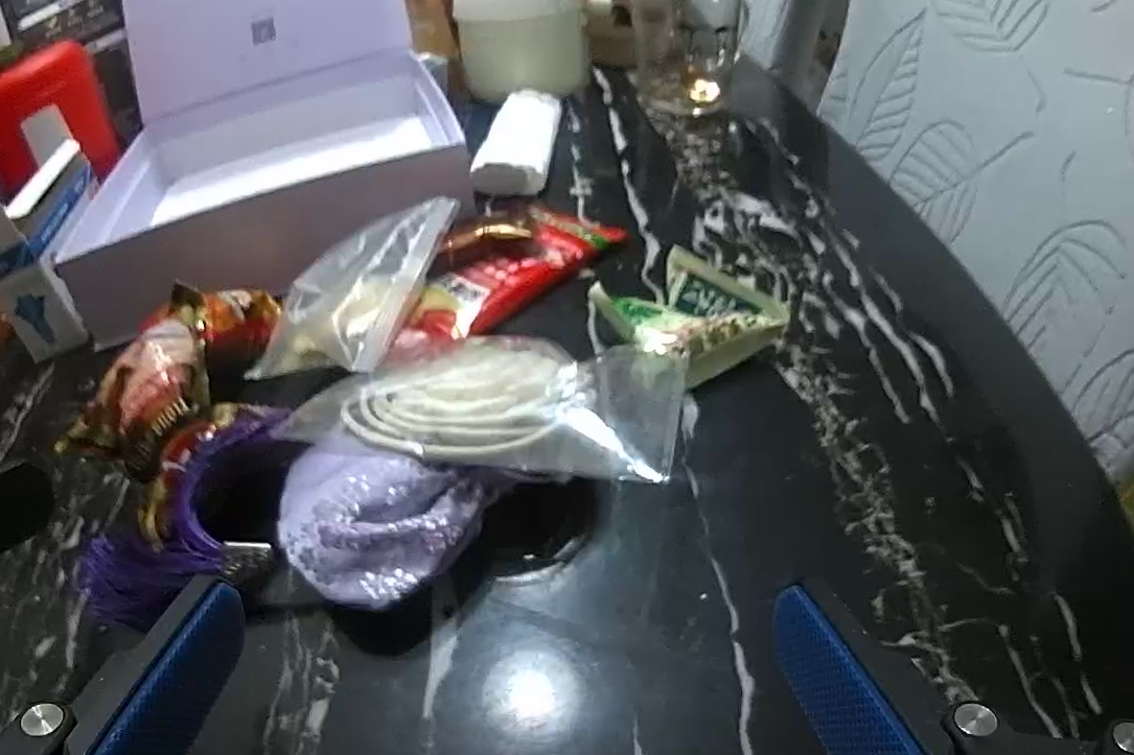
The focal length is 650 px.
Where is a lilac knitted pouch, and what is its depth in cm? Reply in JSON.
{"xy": [377, 514], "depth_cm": 17.7}
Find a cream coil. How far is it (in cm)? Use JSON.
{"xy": [482, 409], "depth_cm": 18.5}
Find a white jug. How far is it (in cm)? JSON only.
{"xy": [518, 23], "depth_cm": 41.3}
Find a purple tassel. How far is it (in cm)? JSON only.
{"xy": [147, 556], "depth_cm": 18.9}
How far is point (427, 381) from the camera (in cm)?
20.3
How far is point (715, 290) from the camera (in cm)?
25.1
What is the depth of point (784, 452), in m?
0.213
